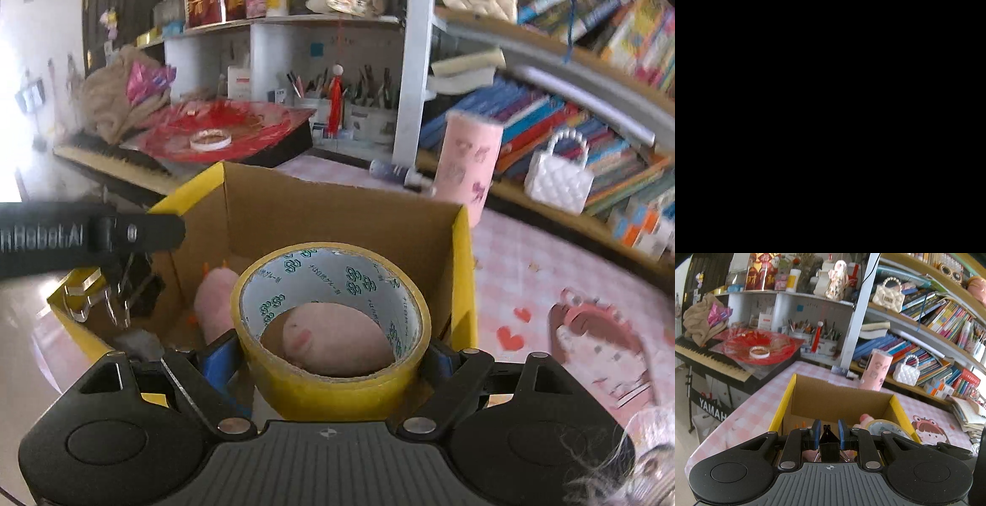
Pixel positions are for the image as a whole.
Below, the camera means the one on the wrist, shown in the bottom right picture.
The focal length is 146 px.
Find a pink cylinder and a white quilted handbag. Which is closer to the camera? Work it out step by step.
Pink cylinder: pixel (877, 372), depth: about 49.4 cm
White quilted handbag: pixel (906, 372), depth: about 59.7 cm
Compare the depths: 49.4 < 59.7
Closer: pink cylinder
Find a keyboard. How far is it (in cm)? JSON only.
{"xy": [714, 362], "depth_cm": 44.4}
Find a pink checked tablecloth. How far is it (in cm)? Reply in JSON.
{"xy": [753, 408], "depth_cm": 33.6}
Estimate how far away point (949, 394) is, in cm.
59.8
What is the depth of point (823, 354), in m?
0.76
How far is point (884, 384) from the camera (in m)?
0.66
